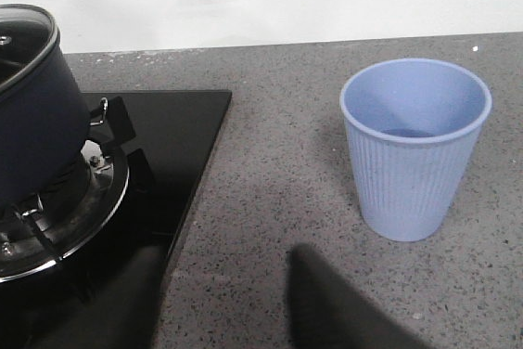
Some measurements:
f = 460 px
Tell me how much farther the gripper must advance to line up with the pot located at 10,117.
Roughly 184 millimetres.
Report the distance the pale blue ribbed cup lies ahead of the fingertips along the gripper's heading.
That'd be 207 millimetres.
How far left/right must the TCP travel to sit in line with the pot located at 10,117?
Close to 140 millimetres left.
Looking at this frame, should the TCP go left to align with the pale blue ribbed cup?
no
